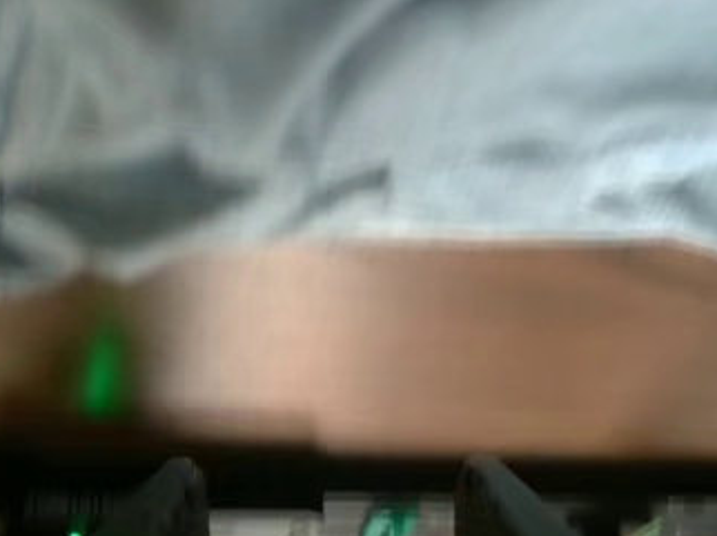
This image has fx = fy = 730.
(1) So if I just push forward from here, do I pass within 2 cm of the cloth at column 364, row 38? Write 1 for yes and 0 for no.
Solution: 0
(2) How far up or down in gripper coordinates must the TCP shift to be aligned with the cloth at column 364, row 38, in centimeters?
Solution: 4.1 up
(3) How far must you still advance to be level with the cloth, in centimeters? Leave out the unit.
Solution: 9.4
